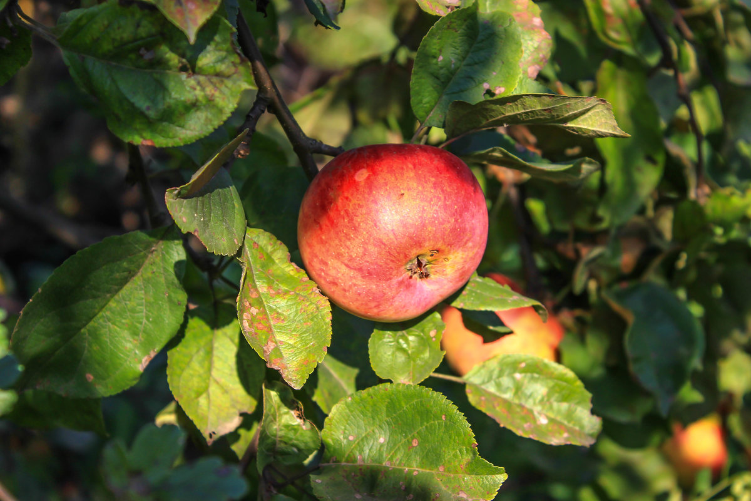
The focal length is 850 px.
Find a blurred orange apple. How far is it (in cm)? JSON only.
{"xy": [513, 342], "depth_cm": 47.4}
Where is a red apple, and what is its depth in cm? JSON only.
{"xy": [392, 228], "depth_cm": 30.2}
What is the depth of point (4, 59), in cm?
29.5
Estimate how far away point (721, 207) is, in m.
0.457
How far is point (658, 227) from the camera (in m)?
0.511
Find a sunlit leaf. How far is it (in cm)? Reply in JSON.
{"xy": [104, 315], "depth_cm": 32.2}
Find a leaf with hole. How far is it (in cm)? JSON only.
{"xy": [534, 113], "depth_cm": 30.7}
